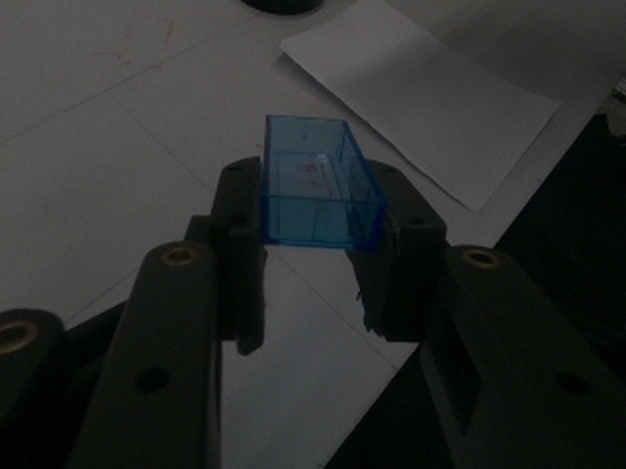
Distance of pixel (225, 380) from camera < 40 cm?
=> yes
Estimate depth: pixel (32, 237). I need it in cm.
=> roughly 17.0 cm
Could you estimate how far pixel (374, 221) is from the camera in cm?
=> roughly 9.4 cm
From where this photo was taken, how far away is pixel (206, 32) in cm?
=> roughly 25.3 cm
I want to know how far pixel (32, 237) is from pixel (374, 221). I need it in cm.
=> roughly 15.2 cm
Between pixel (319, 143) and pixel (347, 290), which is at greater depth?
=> pixel (347, 290)
